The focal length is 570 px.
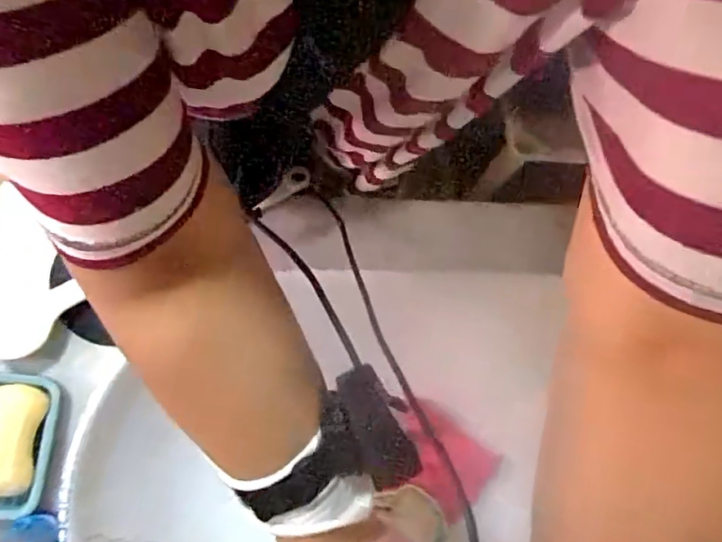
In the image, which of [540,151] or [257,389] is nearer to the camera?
[257,389]

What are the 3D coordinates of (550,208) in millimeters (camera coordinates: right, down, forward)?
(188, -61, 585)

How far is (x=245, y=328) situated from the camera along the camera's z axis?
12.67 inches

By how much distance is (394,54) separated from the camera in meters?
0.30

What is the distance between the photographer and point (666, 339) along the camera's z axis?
23.5cm

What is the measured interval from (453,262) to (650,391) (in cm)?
39.7

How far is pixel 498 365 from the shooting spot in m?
0.60

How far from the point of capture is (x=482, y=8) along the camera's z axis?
0.788ft

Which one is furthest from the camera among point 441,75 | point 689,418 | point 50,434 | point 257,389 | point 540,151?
point 540,151

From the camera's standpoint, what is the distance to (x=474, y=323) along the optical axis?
2.032ft

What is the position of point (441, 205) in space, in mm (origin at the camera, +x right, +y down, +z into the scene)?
(85, -70, 625)

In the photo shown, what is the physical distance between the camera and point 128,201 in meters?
0.24

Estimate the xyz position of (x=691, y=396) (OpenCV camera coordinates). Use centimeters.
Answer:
(12.5, 4.8, 22.6)

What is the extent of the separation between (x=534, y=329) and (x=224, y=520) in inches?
14.14

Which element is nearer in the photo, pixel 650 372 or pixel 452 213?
pixel 650 372

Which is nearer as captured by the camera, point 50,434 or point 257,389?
point 257,389

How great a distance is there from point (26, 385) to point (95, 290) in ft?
0.92

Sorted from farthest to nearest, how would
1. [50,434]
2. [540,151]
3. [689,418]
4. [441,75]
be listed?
[540,151] > [50,434] > [441,75] > [689,418]

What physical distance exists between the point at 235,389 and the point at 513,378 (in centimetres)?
35.0

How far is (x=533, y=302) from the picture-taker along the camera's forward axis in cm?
59.6

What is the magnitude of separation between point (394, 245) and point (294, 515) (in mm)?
354

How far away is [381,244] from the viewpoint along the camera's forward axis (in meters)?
0.64

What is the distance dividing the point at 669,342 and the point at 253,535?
0.45m
